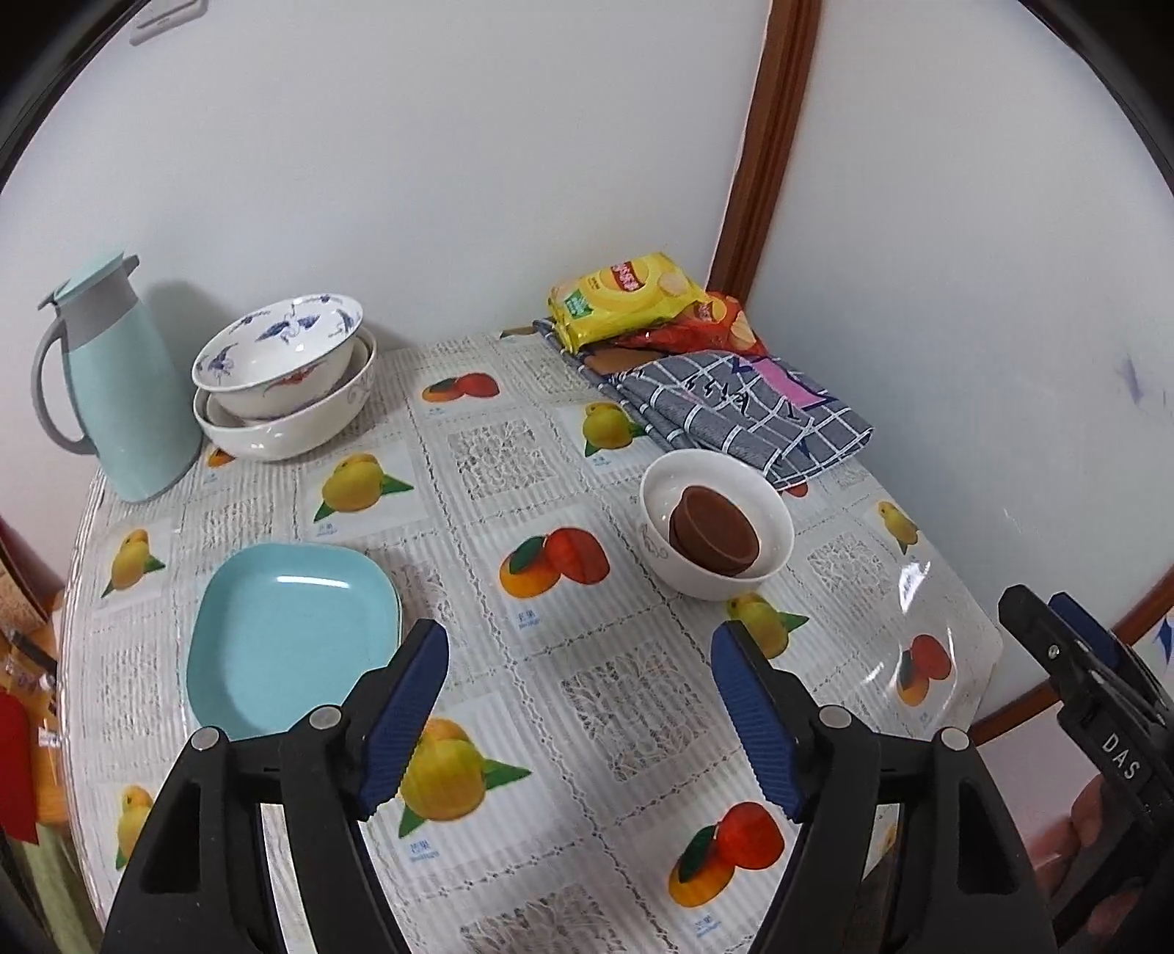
[request] Do you know how wide the white bowl @ (705, 577) is?
1. 119 mm 2. 262 mm
[reply] 1
[request] What's the distance to the turquoise plate from the camera position?
1. 474 mm 2. 239 mm 3. 120 mm 4. 940 mm
[reply] 2
[request] How far from the camera would you say the small brown bowl @ (716, 525) is?
1. 313 mm 2. 444 mm 3. 220 mm
[reply] 1
